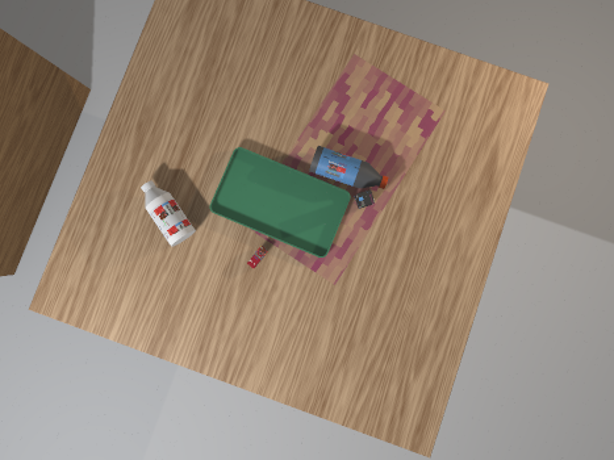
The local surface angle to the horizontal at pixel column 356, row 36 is 0°.
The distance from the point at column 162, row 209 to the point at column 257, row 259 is 0.240 m.
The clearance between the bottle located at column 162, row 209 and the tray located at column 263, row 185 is 0.053 m.
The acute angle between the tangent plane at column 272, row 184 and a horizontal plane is 0°.
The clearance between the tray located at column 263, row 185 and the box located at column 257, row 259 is 0.026 m.
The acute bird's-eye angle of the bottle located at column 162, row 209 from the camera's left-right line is 55°.
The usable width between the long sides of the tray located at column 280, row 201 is 0.161 m.
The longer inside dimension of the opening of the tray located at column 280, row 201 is 0.290 m.
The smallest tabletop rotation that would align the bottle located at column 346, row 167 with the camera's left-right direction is 19°.
